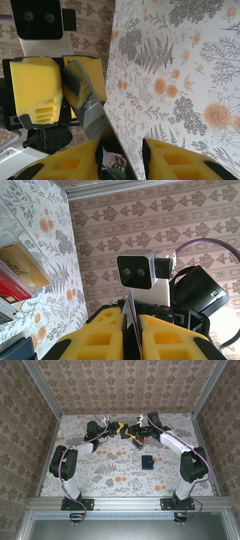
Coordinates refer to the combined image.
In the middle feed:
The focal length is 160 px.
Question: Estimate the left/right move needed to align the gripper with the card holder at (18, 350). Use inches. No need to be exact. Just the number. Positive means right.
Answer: -8

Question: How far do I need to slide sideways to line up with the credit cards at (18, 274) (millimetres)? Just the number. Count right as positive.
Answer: -168

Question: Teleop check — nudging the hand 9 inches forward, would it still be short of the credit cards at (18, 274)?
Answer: No.

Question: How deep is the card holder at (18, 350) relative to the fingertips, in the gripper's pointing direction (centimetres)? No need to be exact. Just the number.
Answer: 11

